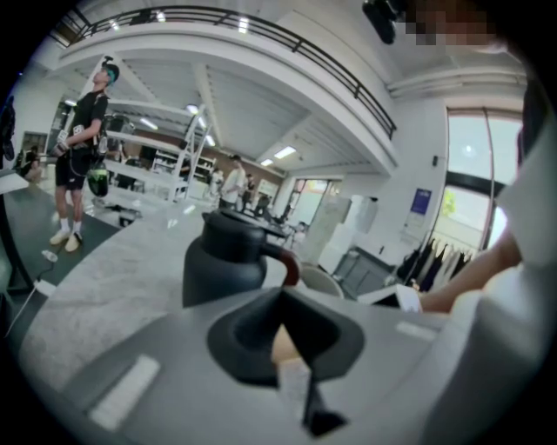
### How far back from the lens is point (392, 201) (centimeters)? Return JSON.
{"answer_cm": 207.1}

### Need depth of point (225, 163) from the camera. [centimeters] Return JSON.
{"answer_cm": 535.5}

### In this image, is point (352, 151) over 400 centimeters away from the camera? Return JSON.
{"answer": false}

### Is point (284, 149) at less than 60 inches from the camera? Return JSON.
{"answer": false}

